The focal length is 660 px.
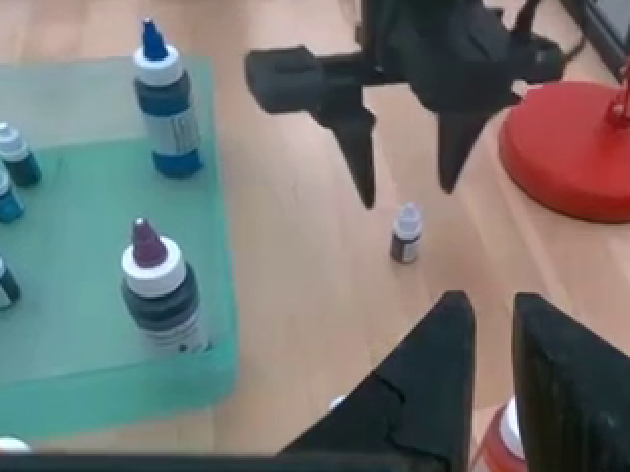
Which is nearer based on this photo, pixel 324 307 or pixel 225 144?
pixel 324 307

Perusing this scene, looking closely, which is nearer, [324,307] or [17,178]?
[324,307]

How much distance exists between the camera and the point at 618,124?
0.489 metres

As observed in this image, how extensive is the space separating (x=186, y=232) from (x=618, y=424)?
1.377 feet

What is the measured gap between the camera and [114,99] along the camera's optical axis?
507mm

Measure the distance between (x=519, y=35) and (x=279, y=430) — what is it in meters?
0.243

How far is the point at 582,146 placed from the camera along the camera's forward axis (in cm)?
48.0

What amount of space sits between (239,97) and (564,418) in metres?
0.516

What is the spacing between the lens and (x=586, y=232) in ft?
1.503

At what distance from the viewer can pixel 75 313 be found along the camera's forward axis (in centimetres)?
42.1

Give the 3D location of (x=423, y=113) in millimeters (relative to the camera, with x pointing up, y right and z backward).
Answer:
(103, 92, -547)

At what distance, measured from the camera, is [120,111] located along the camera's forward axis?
513 millimetres

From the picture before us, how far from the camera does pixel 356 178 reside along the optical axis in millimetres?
398

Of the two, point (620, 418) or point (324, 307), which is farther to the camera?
point (324, 307)

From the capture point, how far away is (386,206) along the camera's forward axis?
47.8 centimetres

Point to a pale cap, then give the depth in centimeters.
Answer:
(404, 234), 42.3 centimeters

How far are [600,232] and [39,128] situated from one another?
41.5 cm

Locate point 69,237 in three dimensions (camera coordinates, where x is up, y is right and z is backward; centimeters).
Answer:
(0.0, -15.7, -46.3)
